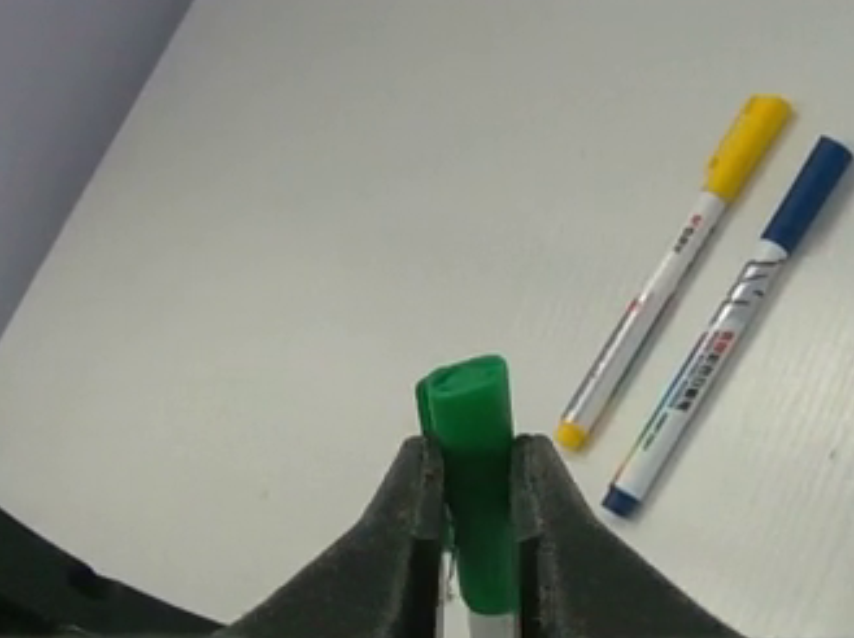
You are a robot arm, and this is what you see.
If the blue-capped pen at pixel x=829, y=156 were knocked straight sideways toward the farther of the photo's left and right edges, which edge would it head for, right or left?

Left

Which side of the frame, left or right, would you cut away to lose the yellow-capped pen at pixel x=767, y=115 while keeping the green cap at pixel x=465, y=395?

Right

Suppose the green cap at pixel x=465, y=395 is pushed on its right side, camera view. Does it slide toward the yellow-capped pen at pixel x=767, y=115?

No

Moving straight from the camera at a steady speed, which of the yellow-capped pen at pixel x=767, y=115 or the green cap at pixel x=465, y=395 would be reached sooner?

The green cap

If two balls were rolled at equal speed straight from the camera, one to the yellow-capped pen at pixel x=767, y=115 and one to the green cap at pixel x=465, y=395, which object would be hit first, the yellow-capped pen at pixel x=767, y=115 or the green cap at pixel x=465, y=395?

The green cap

